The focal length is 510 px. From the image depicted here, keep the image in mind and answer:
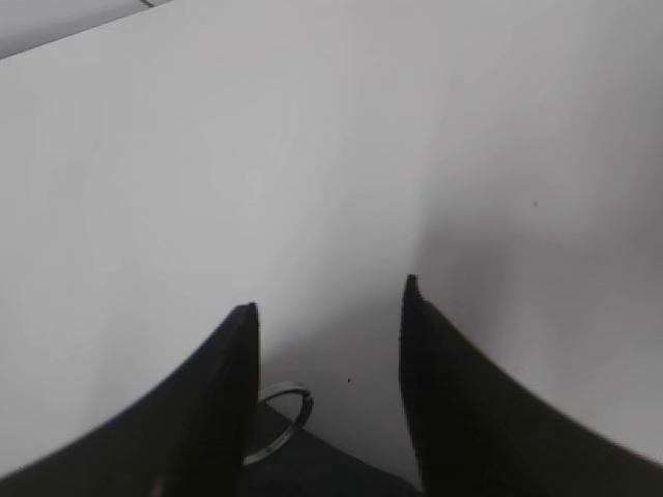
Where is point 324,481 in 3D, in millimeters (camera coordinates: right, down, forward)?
(-4, 99, 201)

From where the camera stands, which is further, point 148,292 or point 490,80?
point 148,292

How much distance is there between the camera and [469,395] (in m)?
0.079

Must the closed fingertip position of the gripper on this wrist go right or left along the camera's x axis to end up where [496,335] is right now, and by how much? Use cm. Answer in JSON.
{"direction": "right", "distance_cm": 5.9}

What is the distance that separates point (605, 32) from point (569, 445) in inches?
6.42

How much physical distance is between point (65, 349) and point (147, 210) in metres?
0.115

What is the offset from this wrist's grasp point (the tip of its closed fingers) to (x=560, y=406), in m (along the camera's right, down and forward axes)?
(0.075, 0.032, 0.046)

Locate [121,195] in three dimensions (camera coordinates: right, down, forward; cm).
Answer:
(-14.2, -2.3, 34.3)

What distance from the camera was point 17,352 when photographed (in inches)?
15.12

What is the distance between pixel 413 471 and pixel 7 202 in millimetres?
413

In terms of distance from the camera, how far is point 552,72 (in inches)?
7.40

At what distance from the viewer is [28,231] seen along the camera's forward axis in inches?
16.11

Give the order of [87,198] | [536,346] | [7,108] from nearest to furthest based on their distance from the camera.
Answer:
[536,346], [87,198], [7,108]

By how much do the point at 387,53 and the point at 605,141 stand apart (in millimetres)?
104

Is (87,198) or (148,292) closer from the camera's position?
(148,292)

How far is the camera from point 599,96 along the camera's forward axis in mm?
176

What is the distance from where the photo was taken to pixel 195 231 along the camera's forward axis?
29.2cm

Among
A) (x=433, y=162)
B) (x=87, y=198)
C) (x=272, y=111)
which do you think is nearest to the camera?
(x=433, y=162)

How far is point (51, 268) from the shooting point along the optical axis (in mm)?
378

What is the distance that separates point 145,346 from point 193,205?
0.087 meters

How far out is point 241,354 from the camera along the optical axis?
99mm

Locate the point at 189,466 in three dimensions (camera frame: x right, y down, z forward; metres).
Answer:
(-0.018, 0.030, 0.064)

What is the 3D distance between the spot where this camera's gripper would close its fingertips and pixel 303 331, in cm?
11.5

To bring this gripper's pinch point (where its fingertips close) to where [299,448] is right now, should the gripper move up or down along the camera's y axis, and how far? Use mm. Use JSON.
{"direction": "down", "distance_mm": 68}

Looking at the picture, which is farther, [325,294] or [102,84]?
[102,84]

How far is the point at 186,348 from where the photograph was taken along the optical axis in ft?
0.910

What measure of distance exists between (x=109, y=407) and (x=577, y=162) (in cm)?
28.6
